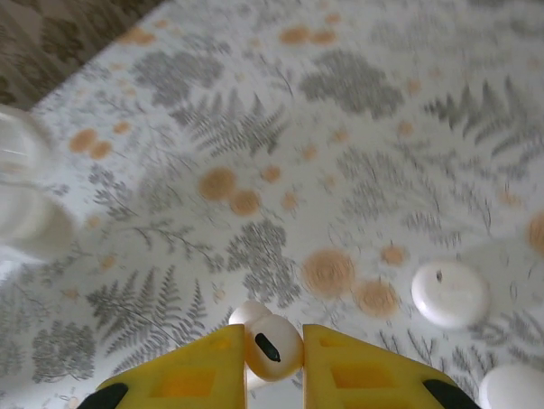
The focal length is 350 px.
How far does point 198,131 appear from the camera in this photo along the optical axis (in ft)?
1.34

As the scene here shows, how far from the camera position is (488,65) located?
360 mm

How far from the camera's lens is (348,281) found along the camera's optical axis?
27.7 centimetres

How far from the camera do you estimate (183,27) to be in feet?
1.77

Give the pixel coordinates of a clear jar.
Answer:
[5,191]

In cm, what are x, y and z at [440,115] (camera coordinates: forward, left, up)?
(34.0, -16.3, 8.6)

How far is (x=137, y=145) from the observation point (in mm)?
420

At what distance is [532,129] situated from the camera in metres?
0.31

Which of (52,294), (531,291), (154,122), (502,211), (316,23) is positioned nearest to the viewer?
(531,291)

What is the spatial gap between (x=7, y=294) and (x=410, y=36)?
0.52 meters

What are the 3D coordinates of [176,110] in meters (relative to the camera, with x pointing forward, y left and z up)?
(0.437, 0.119, 0.116)

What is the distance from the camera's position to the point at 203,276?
30.8cm

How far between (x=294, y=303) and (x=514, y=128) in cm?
25.0

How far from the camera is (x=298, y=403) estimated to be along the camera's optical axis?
0.24 metres

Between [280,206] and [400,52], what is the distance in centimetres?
23.2

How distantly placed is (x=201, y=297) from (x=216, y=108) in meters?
0.23

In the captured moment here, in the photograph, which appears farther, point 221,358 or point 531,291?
point 531,291

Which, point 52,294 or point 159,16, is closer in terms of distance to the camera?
point 52,294
